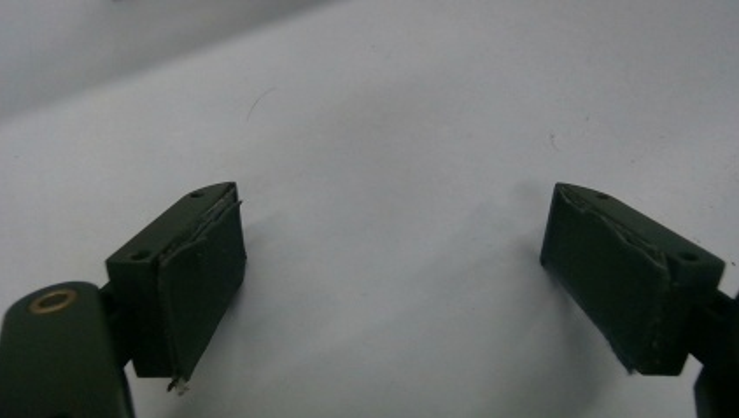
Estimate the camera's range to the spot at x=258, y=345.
around 9.5cm

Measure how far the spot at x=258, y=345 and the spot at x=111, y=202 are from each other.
around 6.2cm

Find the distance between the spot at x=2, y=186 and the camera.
around 11.3cm

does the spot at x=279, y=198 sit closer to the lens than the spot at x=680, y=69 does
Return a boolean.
true

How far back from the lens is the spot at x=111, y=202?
around 11.1cm

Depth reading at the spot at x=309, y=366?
around 9.3cm

